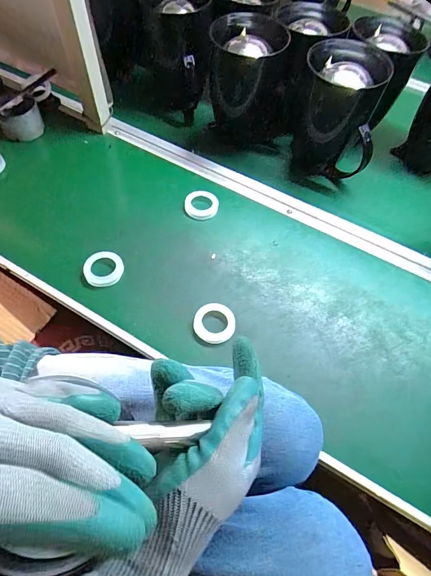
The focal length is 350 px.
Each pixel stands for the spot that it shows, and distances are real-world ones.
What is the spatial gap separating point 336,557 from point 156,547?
0.437 ft

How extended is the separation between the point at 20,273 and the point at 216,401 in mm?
405

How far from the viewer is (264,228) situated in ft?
1.958

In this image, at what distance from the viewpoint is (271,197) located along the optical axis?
2.069ft

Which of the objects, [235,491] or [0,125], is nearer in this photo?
[235,491]

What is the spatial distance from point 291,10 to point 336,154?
10.87 inches

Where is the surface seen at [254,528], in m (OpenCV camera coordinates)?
(0.030, 0.182, 0.265)

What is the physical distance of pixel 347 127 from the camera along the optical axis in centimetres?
59.4

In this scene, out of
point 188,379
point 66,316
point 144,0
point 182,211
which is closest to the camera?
point 188,379

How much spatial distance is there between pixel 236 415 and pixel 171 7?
26.81 inches

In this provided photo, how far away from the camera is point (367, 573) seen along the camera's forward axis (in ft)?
0.856

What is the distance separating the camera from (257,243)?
575mm

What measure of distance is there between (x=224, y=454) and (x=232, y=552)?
0.295 feet

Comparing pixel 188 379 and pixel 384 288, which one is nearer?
pixel 188 379

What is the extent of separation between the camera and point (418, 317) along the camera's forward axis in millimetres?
526

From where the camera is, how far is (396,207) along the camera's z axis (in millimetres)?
653

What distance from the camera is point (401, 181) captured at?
0.692 m

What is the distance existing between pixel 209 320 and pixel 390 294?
28.5 cm

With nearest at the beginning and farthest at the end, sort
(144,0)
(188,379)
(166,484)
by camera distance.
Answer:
(166,484) → (188,379) → (144,0)

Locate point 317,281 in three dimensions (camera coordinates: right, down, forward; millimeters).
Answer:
(160, -11, 548)

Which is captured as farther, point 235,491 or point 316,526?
point 316,526

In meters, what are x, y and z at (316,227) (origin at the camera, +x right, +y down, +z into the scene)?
(0.178, -0.108, 0.617)

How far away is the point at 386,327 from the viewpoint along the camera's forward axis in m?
0.512
